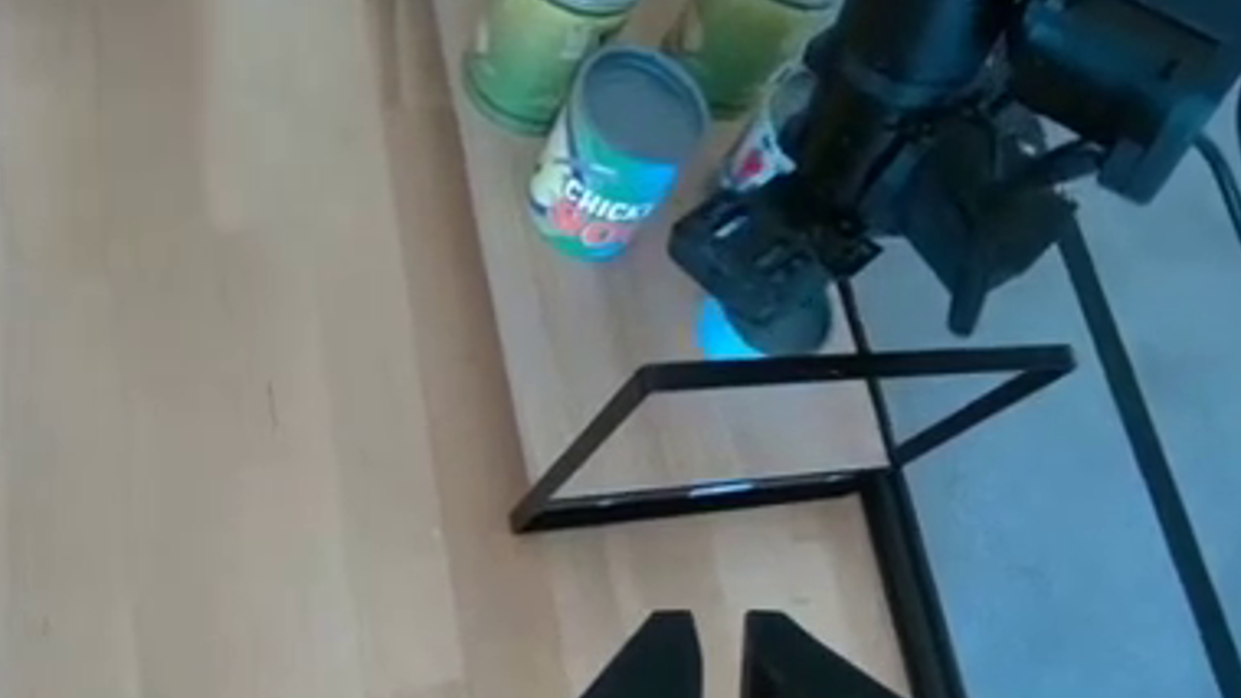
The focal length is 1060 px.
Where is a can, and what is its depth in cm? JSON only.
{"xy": [633, 126], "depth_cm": 47.5}
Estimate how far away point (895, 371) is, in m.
0.41
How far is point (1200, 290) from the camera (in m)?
2.07
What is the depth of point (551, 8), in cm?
47.7
